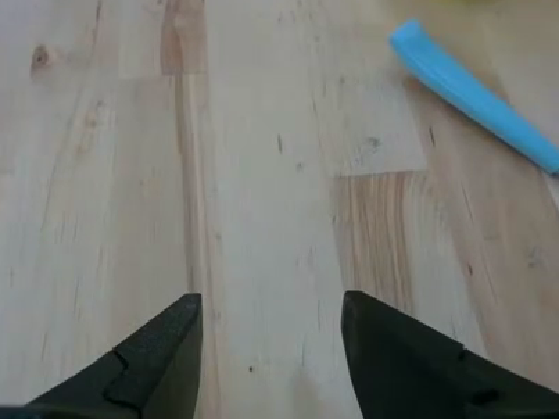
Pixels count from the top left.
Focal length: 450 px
1. Could you tell me how far to the left or right the blue-handled spoon at 506,117 is from the fingers? Answer in a sentence.
The arm's lateral step to align the jaws with the blue-handled spoon at 506,117 is 0.101 m to the right.
2. How much approach distance remains between the fingertips and the blue-handled spoon at 506,117? Answer in a sentence.
For the fingertips to be even with the blue-handled spoon at 506,117, the arm must advance 0.090 m.
3. Before grasping, in my camera's picture, do I need to go up or down to point straight at the blue-handled spoon at 506,117? Answer in a sentence.
To point right at the blue-handled spoon at 506,117, the image-frame shift for the gripper is up.
